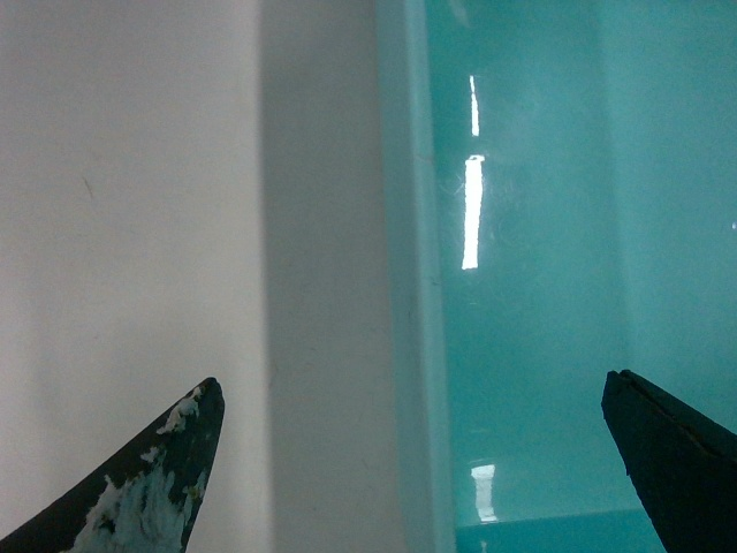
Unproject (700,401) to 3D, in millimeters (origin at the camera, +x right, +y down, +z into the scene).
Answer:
(133, 46, 189)

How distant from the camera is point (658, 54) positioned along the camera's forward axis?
17.9 cm

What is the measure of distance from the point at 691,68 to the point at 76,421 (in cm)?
25.7

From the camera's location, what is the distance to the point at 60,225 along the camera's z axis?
0.514 ft

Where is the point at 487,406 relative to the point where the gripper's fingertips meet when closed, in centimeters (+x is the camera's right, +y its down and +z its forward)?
(3.3, 2.1, 7.1)

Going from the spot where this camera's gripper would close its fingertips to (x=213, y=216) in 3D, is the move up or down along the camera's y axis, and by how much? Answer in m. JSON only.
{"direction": "up", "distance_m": 0.047}

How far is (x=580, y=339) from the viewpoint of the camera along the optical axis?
0.18 metres

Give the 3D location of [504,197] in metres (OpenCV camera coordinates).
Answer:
(0.050, -0.035, 0.180)

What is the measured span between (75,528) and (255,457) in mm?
107

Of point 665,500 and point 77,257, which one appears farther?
point 77,257

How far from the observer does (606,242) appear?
0.592ft

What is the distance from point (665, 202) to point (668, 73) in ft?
0.16

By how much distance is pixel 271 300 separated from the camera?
0.17m

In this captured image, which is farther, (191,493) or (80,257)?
(80,257)

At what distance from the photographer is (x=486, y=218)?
0.584ft

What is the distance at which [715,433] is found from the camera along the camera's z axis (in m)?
0.07

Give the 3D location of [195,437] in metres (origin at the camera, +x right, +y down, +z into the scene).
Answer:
(-0.031, 0.026, 0.081)

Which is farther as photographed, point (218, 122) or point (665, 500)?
point (218, 122)

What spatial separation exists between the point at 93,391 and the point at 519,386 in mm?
149

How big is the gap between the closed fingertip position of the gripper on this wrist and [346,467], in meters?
0.08

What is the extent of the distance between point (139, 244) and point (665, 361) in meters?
0.20

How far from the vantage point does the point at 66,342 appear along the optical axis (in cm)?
15.5

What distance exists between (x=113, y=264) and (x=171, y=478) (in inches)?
4.25

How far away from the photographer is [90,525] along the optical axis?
62 millimetres

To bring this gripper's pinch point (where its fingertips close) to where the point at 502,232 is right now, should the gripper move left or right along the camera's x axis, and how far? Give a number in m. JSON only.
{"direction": "right", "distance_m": 0.041}
